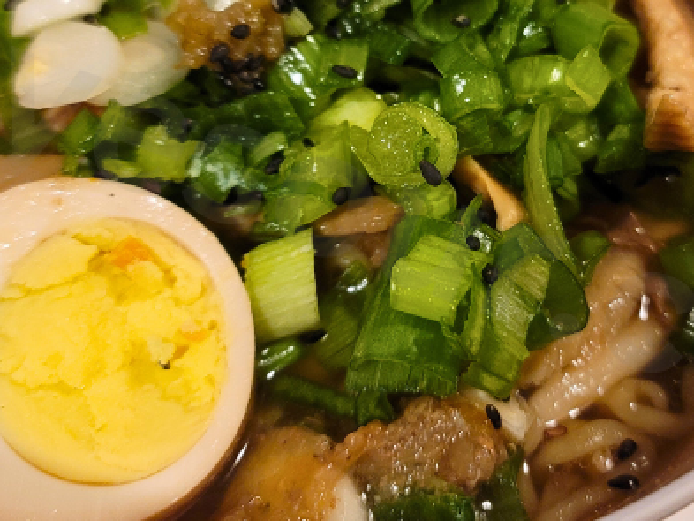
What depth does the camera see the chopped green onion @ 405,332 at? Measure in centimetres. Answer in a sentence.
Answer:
Measured from the camera, the chopped green onion @ 405,332 is 12.0 centimetres away.
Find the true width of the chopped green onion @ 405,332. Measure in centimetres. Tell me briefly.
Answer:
For the chopped green onion @ 405,332, the width is 1.2 centimetres.
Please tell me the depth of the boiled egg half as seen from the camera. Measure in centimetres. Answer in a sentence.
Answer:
The scene depth at the boiled egg half is 11.3 centimetres.
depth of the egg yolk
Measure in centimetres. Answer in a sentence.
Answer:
From where the picture was taken, the egg yolk is about 11.4 centimetres away.
